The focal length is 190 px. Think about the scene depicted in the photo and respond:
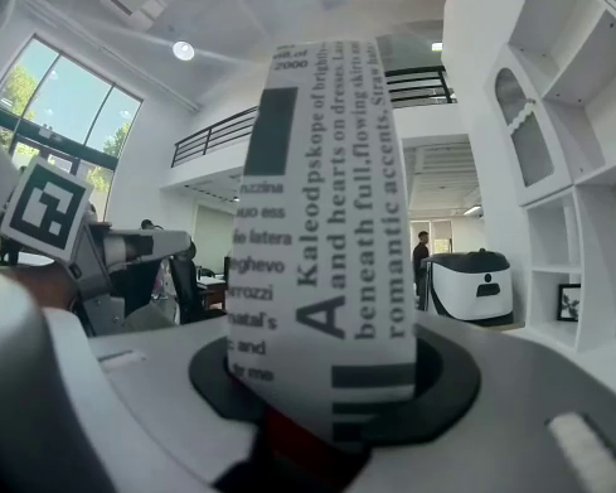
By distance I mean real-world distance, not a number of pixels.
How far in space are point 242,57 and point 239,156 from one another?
2673 millimetres

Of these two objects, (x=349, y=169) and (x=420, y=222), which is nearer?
(x=349, y=169)

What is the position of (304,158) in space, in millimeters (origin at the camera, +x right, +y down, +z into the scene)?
(-2, -34, 68)

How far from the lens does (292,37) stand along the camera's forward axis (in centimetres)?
242.3

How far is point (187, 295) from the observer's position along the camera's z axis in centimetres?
126.9

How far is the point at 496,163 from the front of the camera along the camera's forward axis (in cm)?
93.6

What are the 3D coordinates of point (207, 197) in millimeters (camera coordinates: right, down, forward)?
(-3063, -1376, 5337)

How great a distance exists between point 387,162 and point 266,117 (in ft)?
0.185

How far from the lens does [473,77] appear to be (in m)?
0.869

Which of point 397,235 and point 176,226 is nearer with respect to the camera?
point 397,235

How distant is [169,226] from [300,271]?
575.3 centimetres

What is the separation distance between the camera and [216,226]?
579.4 cm

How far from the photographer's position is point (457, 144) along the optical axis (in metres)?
1.742

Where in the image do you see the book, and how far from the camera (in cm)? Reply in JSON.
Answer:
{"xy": [326, 259], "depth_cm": 6.4}

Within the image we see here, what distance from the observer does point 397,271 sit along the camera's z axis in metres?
0.059

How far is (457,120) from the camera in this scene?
1.389m

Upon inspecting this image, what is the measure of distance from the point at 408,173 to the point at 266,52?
3.950 meters

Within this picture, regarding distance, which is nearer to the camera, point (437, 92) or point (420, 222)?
point (437, 92)
